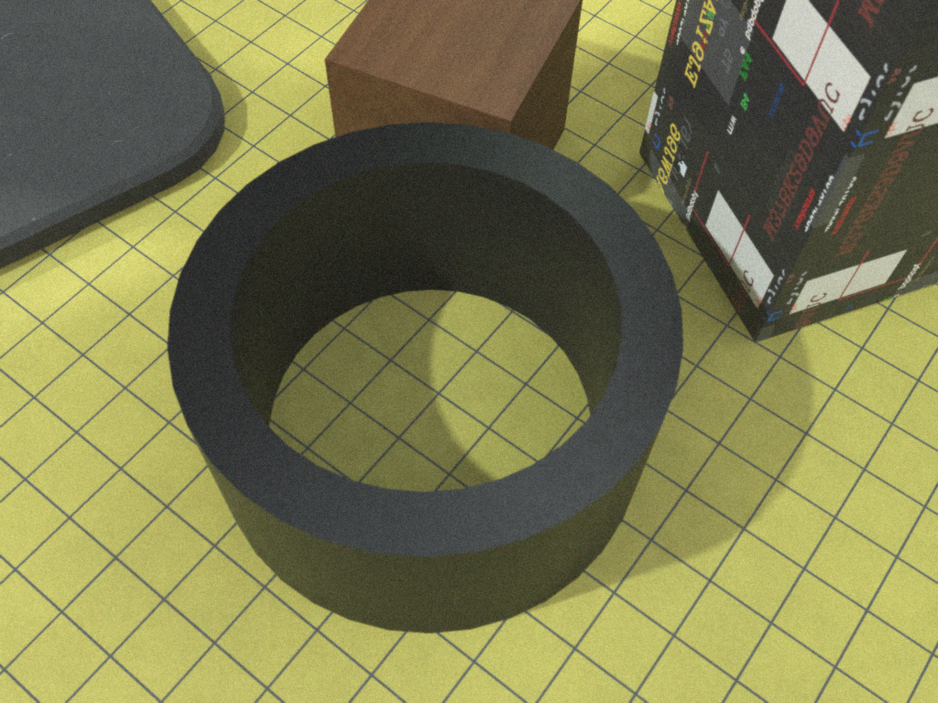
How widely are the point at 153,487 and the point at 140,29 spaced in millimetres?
141

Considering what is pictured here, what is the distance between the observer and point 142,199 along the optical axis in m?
0.262

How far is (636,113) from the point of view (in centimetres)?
28.5

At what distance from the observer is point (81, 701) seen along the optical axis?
0.198 meters

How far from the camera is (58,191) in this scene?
25.3 cm

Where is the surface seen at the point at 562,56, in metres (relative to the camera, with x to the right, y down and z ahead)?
(0.023, -0.074, 0.244)

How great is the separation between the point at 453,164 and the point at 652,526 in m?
0.091

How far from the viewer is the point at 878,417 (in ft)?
0.769

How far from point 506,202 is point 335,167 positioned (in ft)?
0.124

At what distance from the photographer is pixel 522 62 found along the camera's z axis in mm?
228

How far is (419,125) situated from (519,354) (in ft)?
0.202

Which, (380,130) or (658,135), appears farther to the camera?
(658,135)

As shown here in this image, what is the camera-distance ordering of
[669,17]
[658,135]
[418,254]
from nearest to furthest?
[418,254] < [658,135] < [669,17]

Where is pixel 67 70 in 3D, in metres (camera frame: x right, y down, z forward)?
(-0.113, -0.079, 0.276)

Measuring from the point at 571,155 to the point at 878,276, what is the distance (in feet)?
0.290

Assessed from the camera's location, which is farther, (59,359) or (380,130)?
(59,359)

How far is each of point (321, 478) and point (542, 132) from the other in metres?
0.123

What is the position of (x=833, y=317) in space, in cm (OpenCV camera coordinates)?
(9.2, -0.9, 24.8)

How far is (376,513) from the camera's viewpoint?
0.554 feet

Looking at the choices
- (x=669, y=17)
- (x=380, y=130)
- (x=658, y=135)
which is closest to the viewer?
(x=380, y=130)

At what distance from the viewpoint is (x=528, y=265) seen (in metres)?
0.230

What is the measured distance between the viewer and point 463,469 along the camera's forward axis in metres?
0.226
